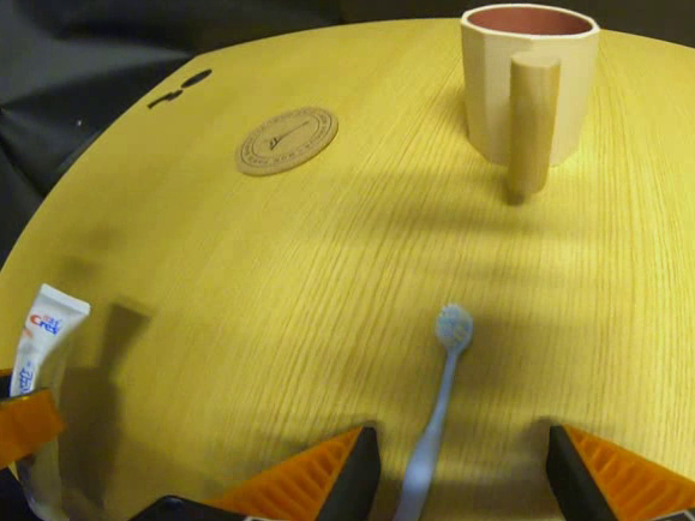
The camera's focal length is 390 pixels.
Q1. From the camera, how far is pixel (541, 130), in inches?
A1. 5.9

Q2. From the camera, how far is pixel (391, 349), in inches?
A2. 7.0

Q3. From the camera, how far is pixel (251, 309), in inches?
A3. 8.7

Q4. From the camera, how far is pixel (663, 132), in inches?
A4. 8.0

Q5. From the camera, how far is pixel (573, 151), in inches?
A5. 8.4

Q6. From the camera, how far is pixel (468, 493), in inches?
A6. 5.0

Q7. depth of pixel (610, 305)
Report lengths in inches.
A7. 6.0

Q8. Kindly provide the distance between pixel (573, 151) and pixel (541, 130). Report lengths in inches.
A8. 3.5

